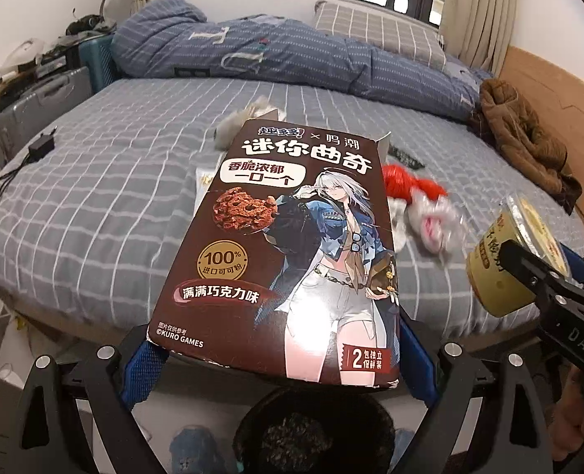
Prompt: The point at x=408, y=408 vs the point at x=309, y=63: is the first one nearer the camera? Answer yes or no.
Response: yes

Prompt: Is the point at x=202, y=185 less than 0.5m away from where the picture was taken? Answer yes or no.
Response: yes

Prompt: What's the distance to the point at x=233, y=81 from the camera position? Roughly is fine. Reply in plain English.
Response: 0.78m, roughly.

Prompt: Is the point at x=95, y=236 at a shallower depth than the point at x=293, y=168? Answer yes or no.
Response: no

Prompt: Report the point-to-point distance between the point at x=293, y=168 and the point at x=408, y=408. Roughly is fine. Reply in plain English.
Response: Best guess: 0.78m.

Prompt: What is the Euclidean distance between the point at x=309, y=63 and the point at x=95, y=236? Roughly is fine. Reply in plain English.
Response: It's about 0.84m.

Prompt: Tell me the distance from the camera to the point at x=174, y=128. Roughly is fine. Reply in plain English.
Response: 0.43m from the camera.

